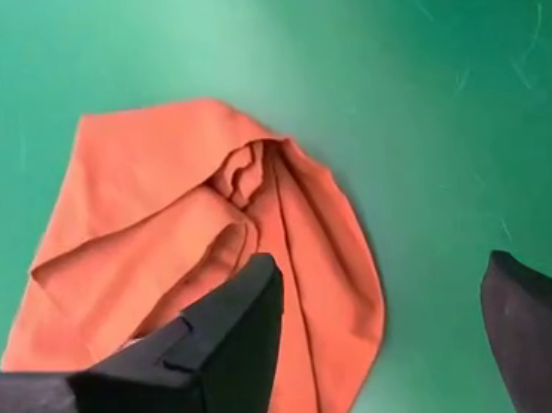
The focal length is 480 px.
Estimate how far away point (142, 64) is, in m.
0.30
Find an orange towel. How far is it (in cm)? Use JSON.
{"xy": [194, 190], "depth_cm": 24.9}
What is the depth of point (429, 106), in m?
0.27
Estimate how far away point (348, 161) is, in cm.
26.7
